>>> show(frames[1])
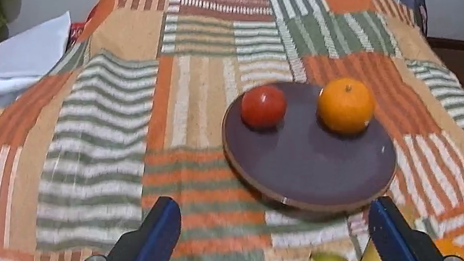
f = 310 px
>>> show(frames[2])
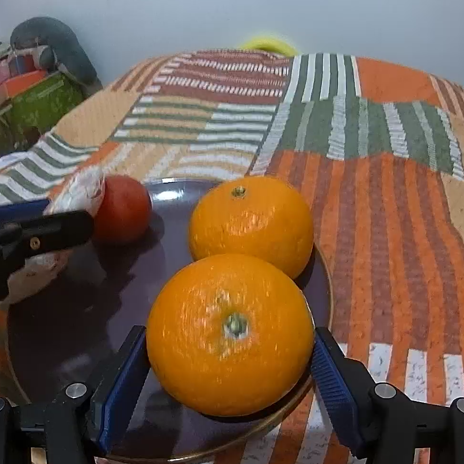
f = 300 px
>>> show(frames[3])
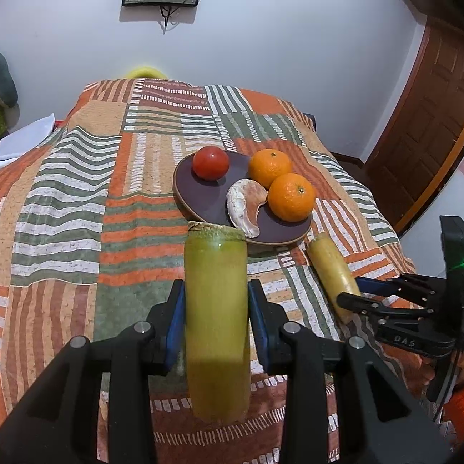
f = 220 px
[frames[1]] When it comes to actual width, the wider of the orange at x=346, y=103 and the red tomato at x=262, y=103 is the orange.
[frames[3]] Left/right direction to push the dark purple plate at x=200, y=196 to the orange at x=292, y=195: right.
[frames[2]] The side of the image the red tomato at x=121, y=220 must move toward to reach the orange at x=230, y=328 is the right.
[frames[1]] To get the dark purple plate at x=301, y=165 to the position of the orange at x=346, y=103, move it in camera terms 51 millimeters right, 65 millimeters up and 15 millimeters forward.
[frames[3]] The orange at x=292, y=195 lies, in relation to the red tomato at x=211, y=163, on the right side of it in the image.
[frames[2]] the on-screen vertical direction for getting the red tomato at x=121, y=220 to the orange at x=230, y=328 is down
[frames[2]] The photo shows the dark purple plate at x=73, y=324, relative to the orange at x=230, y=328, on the left.
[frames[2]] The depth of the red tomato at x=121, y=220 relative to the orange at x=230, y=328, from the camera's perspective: farther.
